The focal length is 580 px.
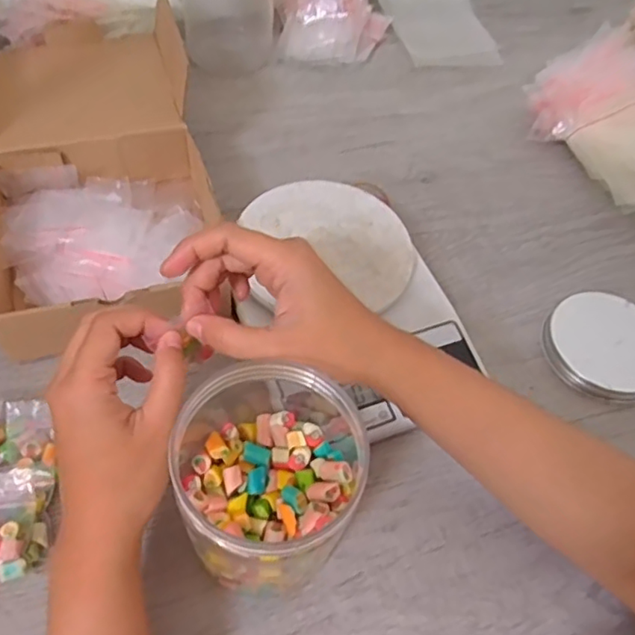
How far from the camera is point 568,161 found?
0.582 m

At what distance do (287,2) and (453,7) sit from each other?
20.7cm

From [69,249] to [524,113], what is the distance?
0.448m

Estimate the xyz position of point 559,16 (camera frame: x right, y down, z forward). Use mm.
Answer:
(283, -353, 724)

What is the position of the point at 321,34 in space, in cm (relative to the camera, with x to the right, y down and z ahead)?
(0.1, -29.5, 63.0)

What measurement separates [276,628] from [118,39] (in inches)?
21.07

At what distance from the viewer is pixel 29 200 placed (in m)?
0.462

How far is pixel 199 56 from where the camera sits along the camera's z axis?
61.1cm

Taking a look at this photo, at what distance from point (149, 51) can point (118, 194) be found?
0.164 m

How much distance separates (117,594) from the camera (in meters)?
0.260

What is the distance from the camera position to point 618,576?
31.9 cm

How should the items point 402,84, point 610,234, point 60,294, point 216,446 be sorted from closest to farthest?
point 216,446 → point 60,294 → point 610,234 → point 402,84

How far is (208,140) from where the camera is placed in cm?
54.6

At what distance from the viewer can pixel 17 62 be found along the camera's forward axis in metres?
0.532

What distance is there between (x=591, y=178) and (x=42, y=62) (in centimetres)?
51.9

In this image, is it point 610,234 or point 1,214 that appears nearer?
point 1,214

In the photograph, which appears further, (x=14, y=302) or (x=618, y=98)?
(x=618, y=98)

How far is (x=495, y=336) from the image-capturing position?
1.498 feet

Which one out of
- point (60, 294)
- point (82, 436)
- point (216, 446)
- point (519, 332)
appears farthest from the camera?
point (519, 332)

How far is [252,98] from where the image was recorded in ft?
1.973

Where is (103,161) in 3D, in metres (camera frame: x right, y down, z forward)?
(-0.179, -0.128, 0.482)

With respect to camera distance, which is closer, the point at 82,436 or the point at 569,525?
the point at 82,436

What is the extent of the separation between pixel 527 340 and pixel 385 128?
0.257 meters
